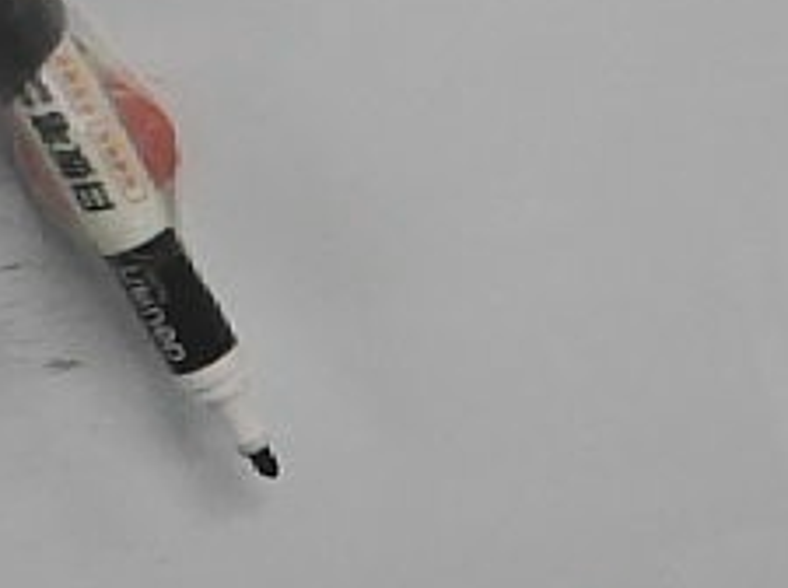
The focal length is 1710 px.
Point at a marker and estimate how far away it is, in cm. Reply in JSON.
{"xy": [96, 145], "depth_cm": 31.6}
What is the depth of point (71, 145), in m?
0.315
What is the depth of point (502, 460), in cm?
38.8
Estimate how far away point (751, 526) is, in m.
0.410
